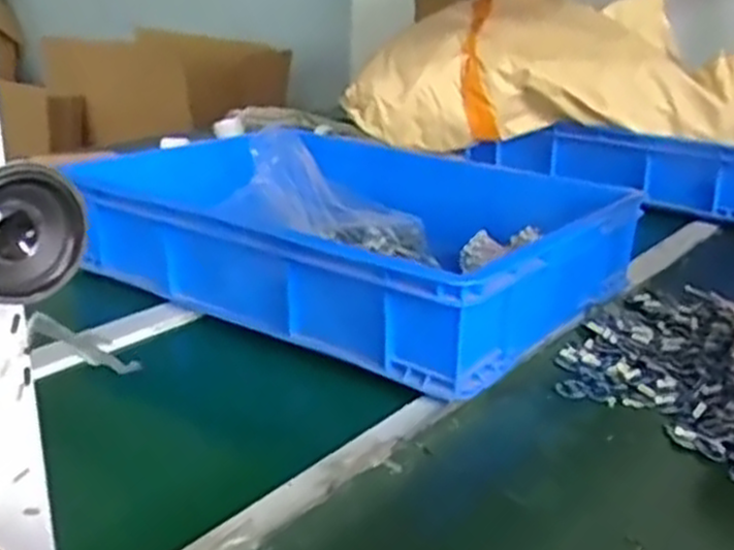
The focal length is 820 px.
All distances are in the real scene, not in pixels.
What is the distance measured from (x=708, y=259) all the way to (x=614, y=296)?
23.5cm

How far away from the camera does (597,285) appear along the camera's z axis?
0.923 m

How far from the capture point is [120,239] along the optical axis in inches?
38.23

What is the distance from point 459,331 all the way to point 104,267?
0.490 metres

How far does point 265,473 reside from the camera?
0.834 meters

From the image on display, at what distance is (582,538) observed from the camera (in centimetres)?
55.6

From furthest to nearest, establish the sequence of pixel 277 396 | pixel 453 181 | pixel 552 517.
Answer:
pixel 453 181 > pixel 277 396 > pixel 552 517

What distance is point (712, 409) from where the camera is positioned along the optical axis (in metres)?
0.716

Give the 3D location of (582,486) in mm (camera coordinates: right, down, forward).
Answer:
(166, 163, 621)

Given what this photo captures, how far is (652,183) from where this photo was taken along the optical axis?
4.126 ft

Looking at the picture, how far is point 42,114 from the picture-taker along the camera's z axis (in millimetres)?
2592

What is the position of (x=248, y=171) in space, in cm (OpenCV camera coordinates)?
(-15.0, -13.0, 106.3)

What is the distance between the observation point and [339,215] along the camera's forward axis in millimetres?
997

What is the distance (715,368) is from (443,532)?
37.3 centimetres

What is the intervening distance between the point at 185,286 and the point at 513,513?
0.476 metres

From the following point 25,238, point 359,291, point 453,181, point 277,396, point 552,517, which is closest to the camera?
point 25,238

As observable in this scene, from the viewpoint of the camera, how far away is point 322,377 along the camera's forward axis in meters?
0.800

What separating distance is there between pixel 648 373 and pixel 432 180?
0.579 metres

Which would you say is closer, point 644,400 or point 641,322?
point 644,400

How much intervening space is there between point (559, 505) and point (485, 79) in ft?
2.952

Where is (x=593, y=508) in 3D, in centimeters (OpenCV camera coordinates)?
(16.5, 17.0, 58.7)

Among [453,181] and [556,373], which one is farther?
[453,181]

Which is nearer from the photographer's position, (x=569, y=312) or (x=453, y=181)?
(x=569, y=312)
